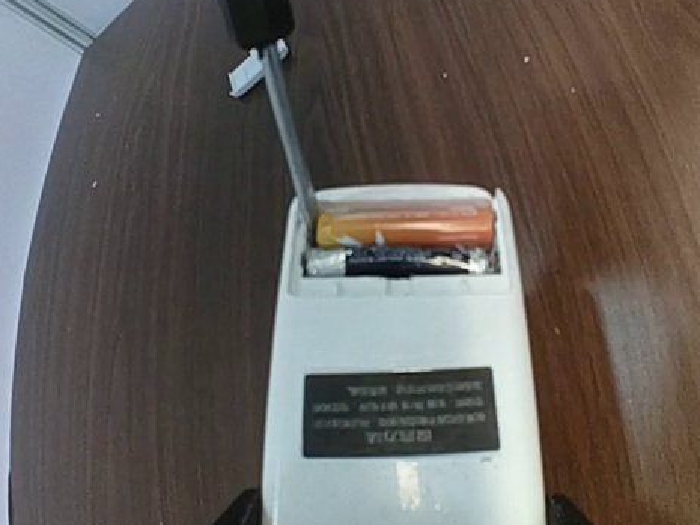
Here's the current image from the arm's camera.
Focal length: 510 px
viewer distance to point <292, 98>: 30 centimeters
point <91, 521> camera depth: 30 centimeters
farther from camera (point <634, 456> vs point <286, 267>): point <634, 456>
